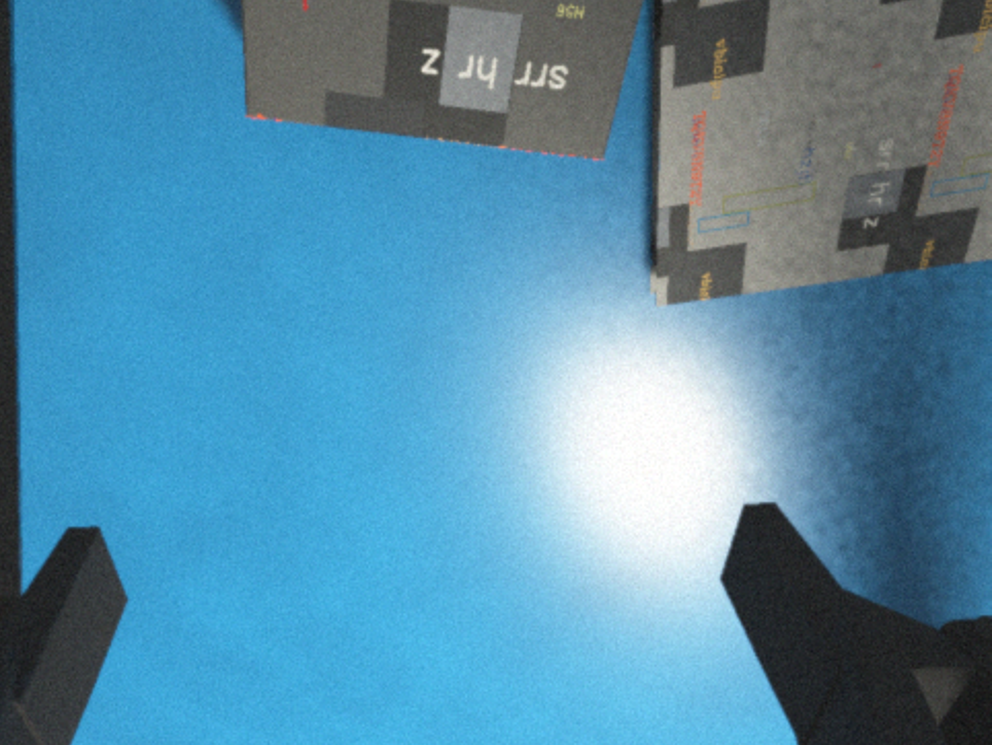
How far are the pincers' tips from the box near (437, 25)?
about 11.5 centimetres
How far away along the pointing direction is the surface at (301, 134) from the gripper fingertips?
about 12.9 centimetres
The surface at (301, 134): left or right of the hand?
left
